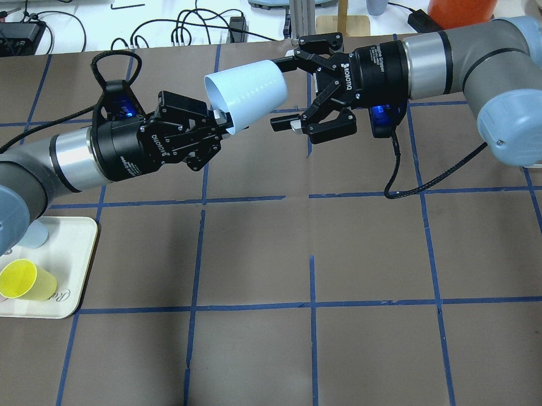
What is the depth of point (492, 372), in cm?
71.9
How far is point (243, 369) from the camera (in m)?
0.74
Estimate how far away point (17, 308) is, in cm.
80.8
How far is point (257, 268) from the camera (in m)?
0.82
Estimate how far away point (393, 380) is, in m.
0.72
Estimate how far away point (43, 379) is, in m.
0.75
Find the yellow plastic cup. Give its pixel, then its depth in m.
(22, 279), 0.807 m
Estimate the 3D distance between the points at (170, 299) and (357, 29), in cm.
90.7
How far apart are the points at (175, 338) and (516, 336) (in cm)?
65.3
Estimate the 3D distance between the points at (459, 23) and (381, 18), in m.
0.23
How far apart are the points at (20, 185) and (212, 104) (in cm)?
23.1
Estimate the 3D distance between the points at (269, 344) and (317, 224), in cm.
26.4
